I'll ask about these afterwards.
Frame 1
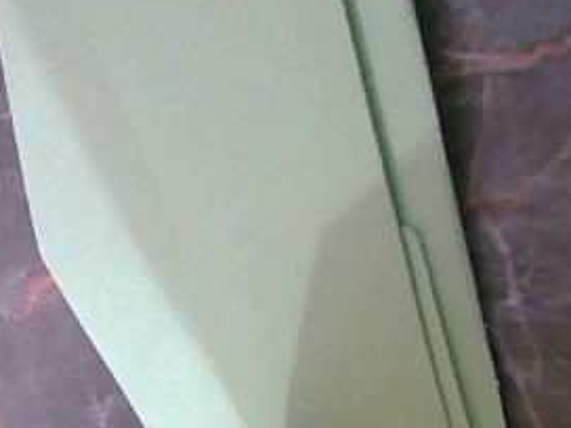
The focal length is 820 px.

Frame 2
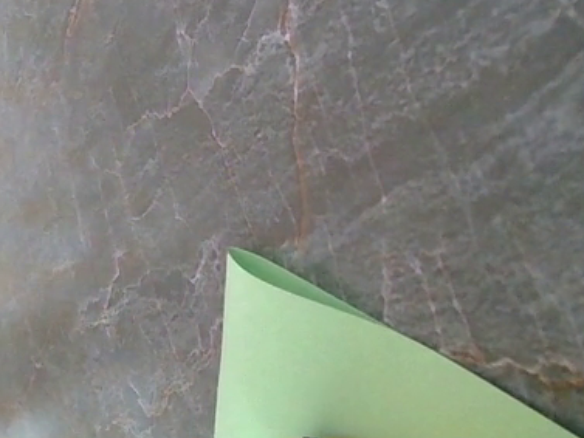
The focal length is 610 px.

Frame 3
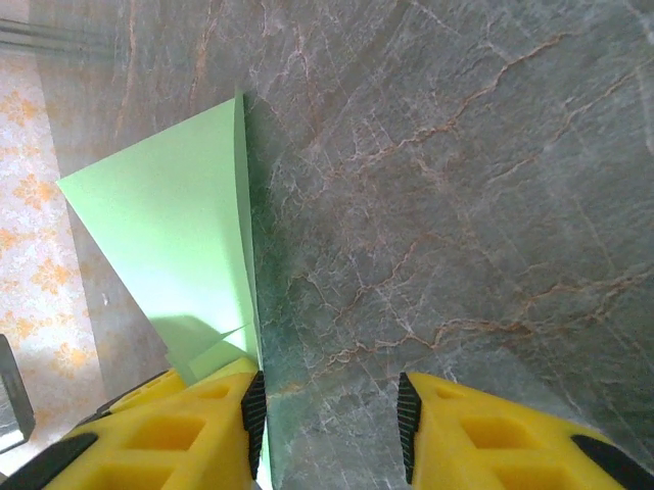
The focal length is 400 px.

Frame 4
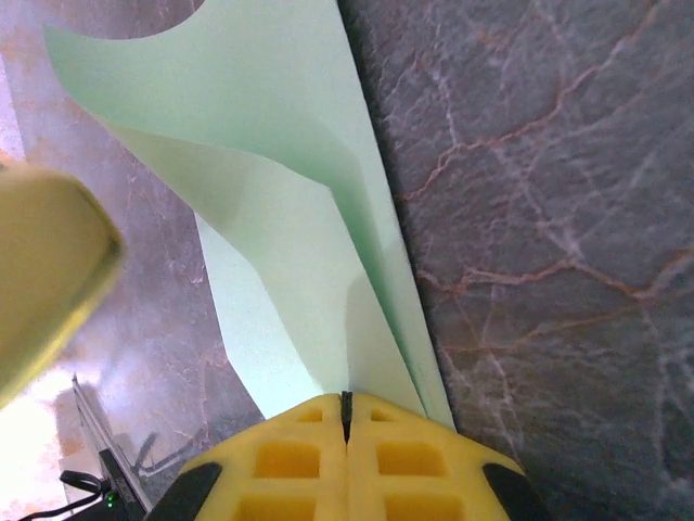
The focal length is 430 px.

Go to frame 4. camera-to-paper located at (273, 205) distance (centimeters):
10
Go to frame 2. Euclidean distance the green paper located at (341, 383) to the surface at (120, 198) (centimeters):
9
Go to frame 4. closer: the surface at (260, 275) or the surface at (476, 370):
surface at (476, 370)
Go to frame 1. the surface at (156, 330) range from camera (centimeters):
12
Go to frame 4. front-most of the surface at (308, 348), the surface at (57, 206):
surface at (57, 206)
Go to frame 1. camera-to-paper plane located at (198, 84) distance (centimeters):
9
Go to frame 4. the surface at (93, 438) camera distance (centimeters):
54
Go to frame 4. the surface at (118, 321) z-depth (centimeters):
28
